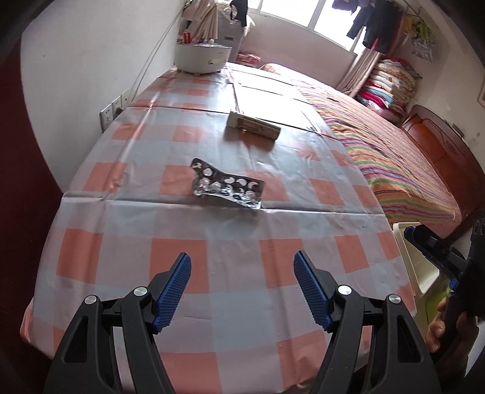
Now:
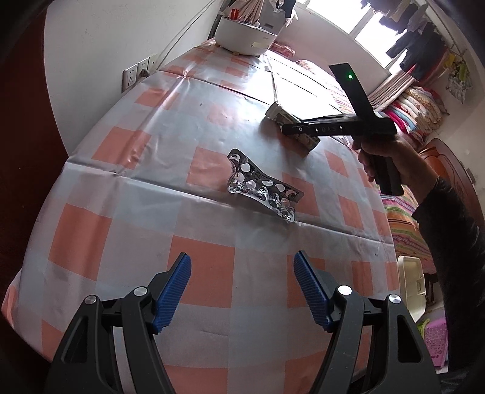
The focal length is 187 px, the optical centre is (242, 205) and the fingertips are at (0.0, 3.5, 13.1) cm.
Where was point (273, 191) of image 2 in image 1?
[237, 187]
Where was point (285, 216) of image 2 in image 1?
[250, 206]
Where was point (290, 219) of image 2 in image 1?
[256, 208]
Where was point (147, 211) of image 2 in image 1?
[130, 222]
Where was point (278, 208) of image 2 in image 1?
[242, 200]
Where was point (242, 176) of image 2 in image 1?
[207, 180]
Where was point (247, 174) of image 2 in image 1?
[211, 177]
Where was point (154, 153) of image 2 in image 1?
[131, 177]
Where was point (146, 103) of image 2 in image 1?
[120, 137]
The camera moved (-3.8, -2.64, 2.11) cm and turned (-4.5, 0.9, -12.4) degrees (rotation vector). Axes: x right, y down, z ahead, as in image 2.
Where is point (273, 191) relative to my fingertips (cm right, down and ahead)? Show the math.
In image 1: (237, 187)
Lens distortion: small
Corrected for the turn = (237, 187) rotated by (4.5, -0.9, 12.4) degrees = (240, 171)
Shift in x = 240 - 273 = -33 px
Pixels from centre = 240 - 242 = -2 px
Depth = (focal length · move right - pixels from centre · move ahead) / shift = (187 · (-3.8) - (-2) · 2.11) / (-33) = (-710.6 - (-4.22)) / (-33) = -706.38 / (-33) = 21.4 cm
Right of the camera = (x - centre x) · depth / focal length = (273 - 242) · 21.4 / 187 = 3.5 cm
Down from the camera = (y - centre y) · depth / focal length = (191 - 205) · 21.4 / 187 = -1.6 cm
From the fingertips = (right, down, depth) - fingertips = (3.5, -1.6, 21.4) - (0.0, 3.5, 13.1) = (3.5, -5.1, 8.3) cm
Between the fingers? no
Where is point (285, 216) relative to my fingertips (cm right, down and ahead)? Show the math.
In image 1: (250, 206)
Lens distortion: small
Corrected for the turn = (250, 206) rotated by (4.5, -0.9, 12.4) degrees = (248, 193)
Shift in x = 248 - 285 = -37 px
Pixels from centre = 248 - 242 = 6 px
Depth = (focal length · move right - pixels from centre · move ahead) / shift = (187 · (-3.8) - 6 · 2.11) / (-37) = (-710.6 - 12.66) / (-37) = -723.26 / (-37) = 19.5 cm
Right of the camera = (x - centre x) · depth / focal length = (285 - 242) · 19.5 / 187 = 4.5 cm
Down from the camera = (y - centre y) · depth / focal length = (216 - 205) · 19.5 / 187 = 1.1 cm
From the fingertips = (right, down, depth) - fingertips = (4.5, 1.1, 19.5) - (0.0, 3.5, 13.1) = (4.5, -2.4, 6.4) cm
Between the fingers? no
